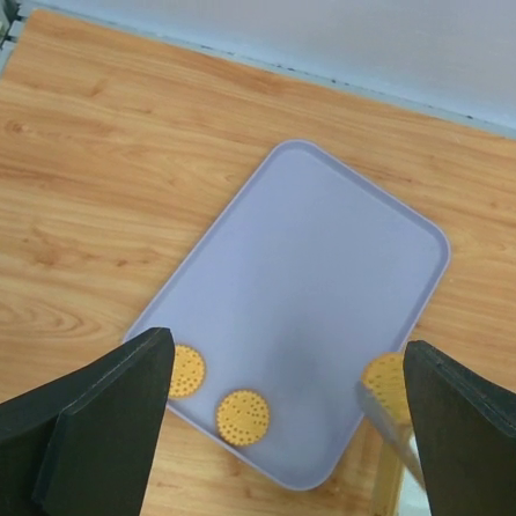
### Which sideways direction is away from the cookie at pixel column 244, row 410 for the gripper, left or right?
right

### Using the wrist camera's axes, express the position of the lilac tray at pixel column 295, row 294 relative to the cookie at pixel column 244, row 410 as left/right, up/down and forward/back distances. Measure in centimeters. Count right and up and forward as positive.
(4.6, 10.2, 5.0)

